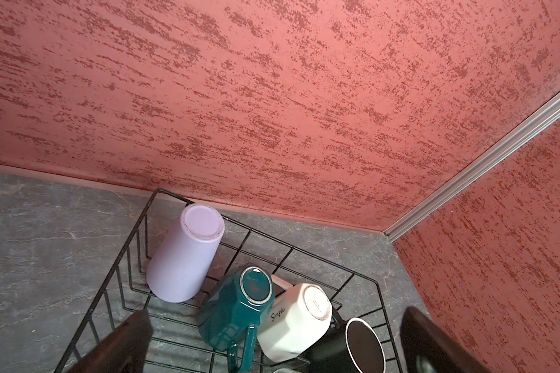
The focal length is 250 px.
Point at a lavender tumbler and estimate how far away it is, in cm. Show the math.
Pixel: (181, 260)
Opposite edges: (162, 299), (210, 207)
Apparent size = √((210 - 162)² + (299 - 207)²) = 104 px
Real size ≈ 14.3 cm
Depth = focal length · real size / apparent size = 250 · 14.3 / 104 = 34.4 cm
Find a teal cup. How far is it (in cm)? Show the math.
Pixel: (241, 298)
Opposite edges: (220, 350), (251, 265)
Apparent size = √((251 - 220)² + (350 - 265)²) = 90 px
Real size ≈ 12.3 cm
Depth = focal length · real size / apparent size = 250 · 12.3 / 90 = 34.2 cm
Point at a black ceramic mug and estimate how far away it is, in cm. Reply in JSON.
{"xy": [347, 361], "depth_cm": 36.0}
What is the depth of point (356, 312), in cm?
58.9
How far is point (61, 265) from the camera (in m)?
0.355
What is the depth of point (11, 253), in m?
0.335
